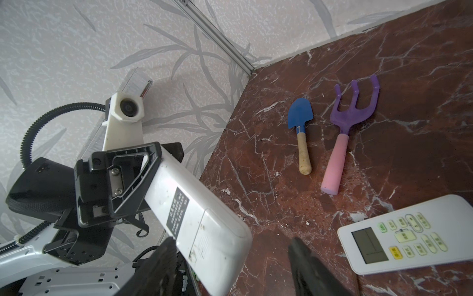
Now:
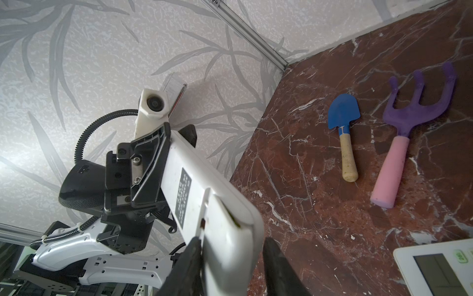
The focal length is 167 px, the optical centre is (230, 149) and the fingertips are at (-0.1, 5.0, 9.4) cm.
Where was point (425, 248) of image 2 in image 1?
[359, 224]
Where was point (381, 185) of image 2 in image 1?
[329, 176]
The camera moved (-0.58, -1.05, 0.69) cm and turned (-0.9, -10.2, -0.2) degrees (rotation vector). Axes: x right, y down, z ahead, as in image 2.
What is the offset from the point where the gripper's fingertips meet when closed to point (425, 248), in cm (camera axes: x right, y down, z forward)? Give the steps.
Match in image 1: (359, 224)
Lens distortion: small
Without the rotation = (359, 224) rotated by (0.9, 10.2, 0.2) degrees = (413, 235)
Parallax in y = 235 − 248 = -13 px
Pixels from centre = 235 − 149 = 86 px
Depth = (focal length × move down − pixels from centre × move ahead) / parallax = (167 × (-1.05) − 86 × 0.69) / (-13) = (-175.35 − 59.34) / (-13) = -234.69 / (-13) = 18.1 cm
Right of the camera ≈ 21.3 cm
Down from the camera ≈ 10.1 cm
From the fingertips = (right, down, depth) − fingertips = (21.3, 10.1, 18.1) − (-0.1, 5.0, 9.4) = (21.4, 5.1, 8.7) cm
Between the fingers? no
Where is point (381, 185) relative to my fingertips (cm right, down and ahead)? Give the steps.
Match in image 1: (329, 176)
Lens distortion: small
Without the rotation = (329, 176) rotated by (0.9, 10.2, 0.2) degrees = (374, 177)
Parallax in y = 177 − 185 = -8 px, too small to triangulate
Depth by eye ≈ 24.2 cm
Right of the camera ≈ 22.0 cm
Down from the camera ≈ 4.9 cm
From the fingertips = (right, down, depth) − fingertips = (22.0, 4.9, 24.2) − (-0.1, 5.0, 9.4) = (22.1, -0.1, 14.8) cm
Between the fingers? no
